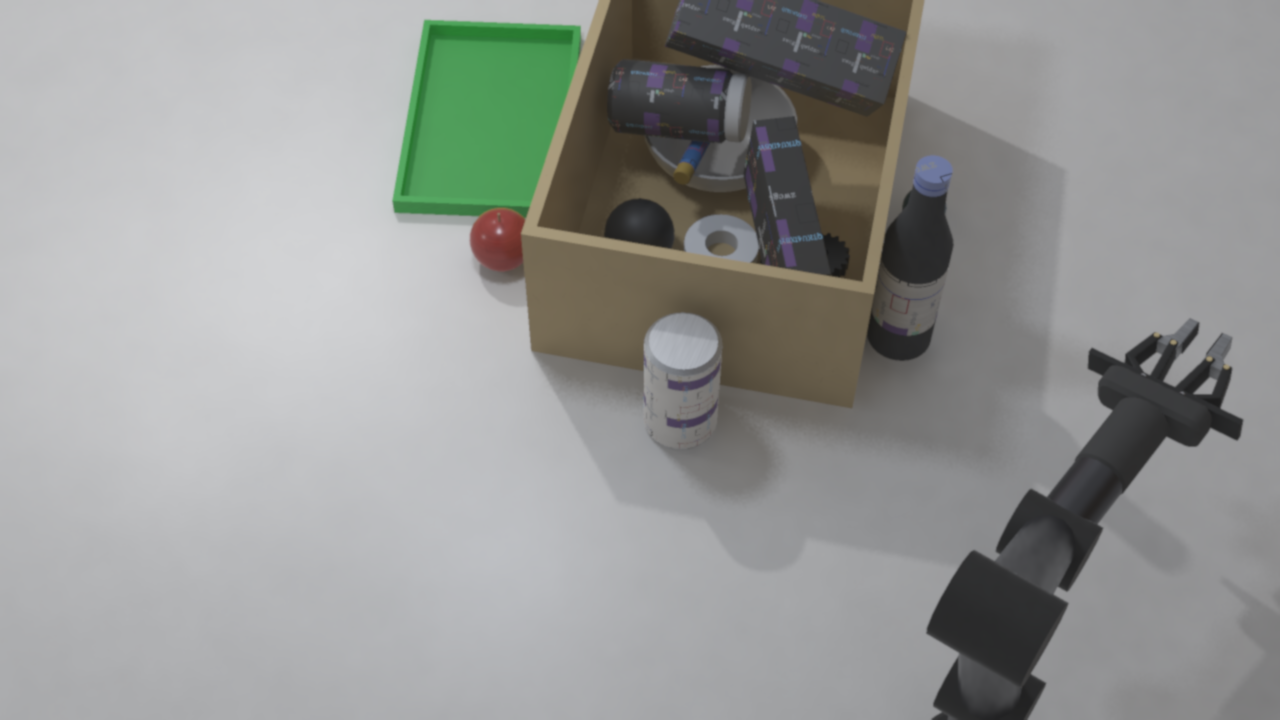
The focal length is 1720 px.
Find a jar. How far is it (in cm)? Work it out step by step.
Location: (679, 101)
Opposite edges: (608, 94), (749, 109)
Span in the image = sqrt((749 - 608)**2 + (109 - 94)**2) = 142 px
Physical span ~ 13.3 cm
Distance from the camera = focal length * physical span / span in the image = 1720 * 13.3 / 142 = 161.1 cm
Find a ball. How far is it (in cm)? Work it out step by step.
Location: (641, 224)
Opposite edges: (609, 215), (673, 226)
Span in the image = sqrt((673 - 609)**2 + (226 - 215)**2) = 65 px
Physical span ~ 6.1 cm
Distance from the camera = focal length * physical span / span in the image = 1720 * 6.1 / 65 = 161.4 cm
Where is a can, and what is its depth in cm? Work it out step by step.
Location: (681, 380)
Opposite edges: (644, 380), (719, 380)
Span in the image = 719 - 644 = 75 px
Physical span ~ 6.4 cm
Distance from the camera = focal length * physical span / span in the image = 1720 * 6.4 / 75 = 146.8 cm
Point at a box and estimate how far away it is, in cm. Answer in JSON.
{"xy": [783, 198], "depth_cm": 152.0}
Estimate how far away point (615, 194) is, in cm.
169.6
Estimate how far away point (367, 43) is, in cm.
182.1
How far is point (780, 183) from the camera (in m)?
1.526
